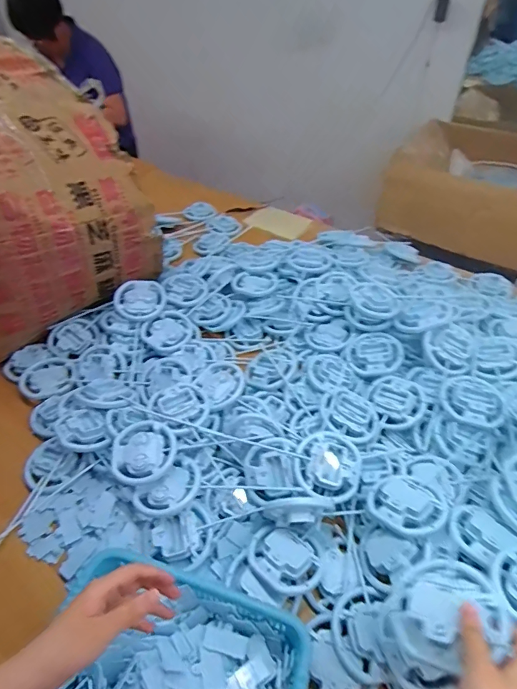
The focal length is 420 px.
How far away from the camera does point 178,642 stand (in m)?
0.505

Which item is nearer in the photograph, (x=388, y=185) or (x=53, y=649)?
(x=53, y=649)

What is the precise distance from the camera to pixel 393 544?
1.836 ft

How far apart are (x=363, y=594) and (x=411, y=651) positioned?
16.3 centimetres

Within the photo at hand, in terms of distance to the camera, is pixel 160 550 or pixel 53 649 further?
pixel 160 550

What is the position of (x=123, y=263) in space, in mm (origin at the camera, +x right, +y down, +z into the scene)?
(-310, -187, 963)

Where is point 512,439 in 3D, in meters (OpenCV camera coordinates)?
(0.407, 0.152, 0.667)

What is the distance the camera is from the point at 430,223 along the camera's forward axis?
147.3 centimetres

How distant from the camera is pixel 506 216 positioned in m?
1.345

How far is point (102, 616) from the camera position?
37.1cm

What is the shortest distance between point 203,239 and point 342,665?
1.108 m

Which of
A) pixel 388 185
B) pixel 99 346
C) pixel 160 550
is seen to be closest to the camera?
pixel 160 550

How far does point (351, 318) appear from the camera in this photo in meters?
0.874

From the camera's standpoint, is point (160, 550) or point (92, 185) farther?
point (92, 185)

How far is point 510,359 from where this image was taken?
760mm

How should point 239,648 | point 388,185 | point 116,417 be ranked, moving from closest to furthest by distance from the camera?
point 239,648 → point 116,417 → point 388,185

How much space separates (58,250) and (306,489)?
0.674 meters

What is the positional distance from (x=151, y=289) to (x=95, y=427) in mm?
363

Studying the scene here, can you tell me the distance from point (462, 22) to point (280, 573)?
1.873 metres

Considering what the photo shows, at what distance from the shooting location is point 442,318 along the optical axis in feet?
2.466

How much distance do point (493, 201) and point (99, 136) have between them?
1.199 meters

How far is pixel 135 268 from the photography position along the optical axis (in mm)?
993

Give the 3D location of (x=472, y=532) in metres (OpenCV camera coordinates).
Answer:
(0.278, 0.244, 0.543)
